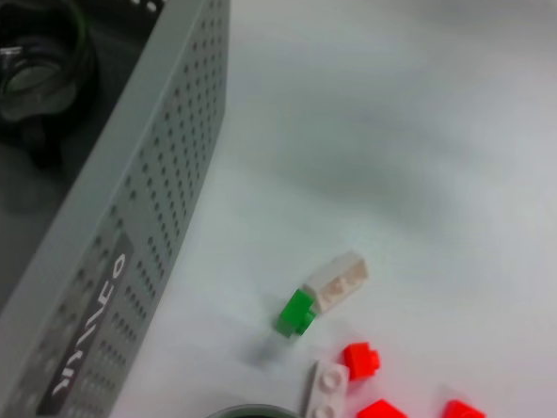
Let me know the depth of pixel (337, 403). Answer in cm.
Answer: 26.4
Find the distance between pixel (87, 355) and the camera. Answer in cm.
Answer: 18.6
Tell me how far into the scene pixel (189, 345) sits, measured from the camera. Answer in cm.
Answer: 27.8
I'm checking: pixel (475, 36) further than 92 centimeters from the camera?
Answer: nope
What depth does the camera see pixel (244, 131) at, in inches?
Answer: 13.0
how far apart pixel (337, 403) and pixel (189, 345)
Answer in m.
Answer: 0.075
